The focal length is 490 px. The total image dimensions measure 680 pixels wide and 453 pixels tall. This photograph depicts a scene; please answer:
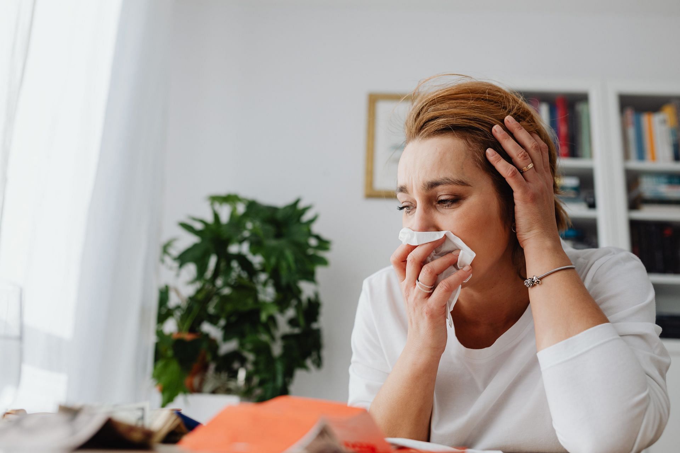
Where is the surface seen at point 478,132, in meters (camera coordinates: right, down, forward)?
(0.30, -0.20, 1.05)

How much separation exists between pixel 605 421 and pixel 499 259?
426mm

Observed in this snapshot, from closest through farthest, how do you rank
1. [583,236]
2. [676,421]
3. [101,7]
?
[101,7] → [676,421] → [583,236]

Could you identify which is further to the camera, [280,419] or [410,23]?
[410,23]

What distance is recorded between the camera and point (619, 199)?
2.36m

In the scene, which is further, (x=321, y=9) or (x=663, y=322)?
(x=321, y=9)

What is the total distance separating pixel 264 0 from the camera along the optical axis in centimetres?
292

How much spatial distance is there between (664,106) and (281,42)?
6.98ft

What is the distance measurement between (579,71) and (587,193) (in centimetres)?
79

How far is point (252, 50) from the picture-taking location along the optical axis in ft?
9.60

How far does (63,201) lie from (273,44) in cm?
184

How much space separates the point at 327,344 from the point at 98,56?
5.44ft

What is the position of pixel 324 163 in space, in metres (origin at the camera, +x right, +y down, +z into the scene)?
(-0.09, -0.35, 2.76)

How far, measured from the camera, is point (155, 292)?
2072 millimetres

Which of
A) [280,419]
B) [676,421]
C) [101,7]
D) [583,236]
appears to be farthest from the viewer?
[583,236]

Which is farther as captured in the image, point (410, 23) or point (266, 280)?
point (410, 23)

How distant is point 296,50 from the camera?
9.56 ft

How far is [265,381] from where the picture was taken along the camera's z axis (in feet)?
7.11

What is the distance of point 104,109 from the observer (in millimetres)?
1689

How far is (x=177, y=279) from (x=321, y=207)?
86 centimetres

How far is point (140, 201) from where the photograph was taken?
1949 mm

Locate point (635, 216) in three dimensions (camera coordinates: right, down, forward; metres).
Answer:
(1.42, -0.05, 2.37)

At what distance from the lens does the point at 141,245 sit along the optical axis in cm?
196
